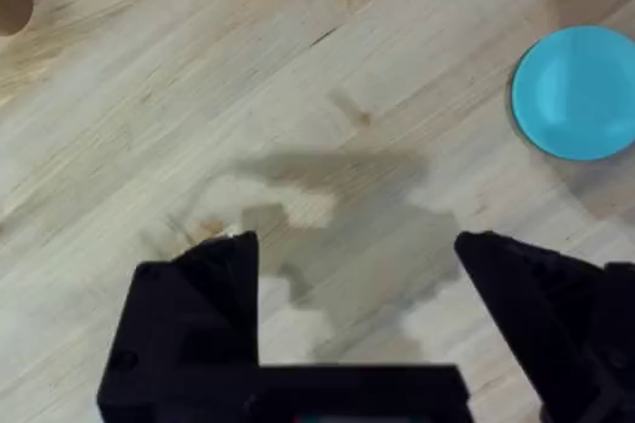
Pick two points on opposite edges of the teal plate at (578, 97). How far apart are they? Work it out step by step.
Actual size ≈ 11.4 cm
Opposite edges: (579, 27), (579, 159)
Size in the image = 159 − 27 = 132 px
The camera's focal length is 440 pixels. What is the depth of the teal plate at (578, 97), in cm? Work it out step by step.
Distance = focal length × actual size / size in the image = 440 × 11.4 / 132 = 38.0 cm
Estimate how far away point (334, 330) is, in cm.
40.2
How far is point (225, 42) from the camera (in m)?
0.41
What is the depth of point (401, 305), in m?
0.40
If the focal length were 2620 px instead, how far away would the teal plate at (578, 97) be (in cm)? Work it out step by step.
Distance = focal length × actual size / size in the image = 2620 × 11.4 / 132 = 226.3 cm
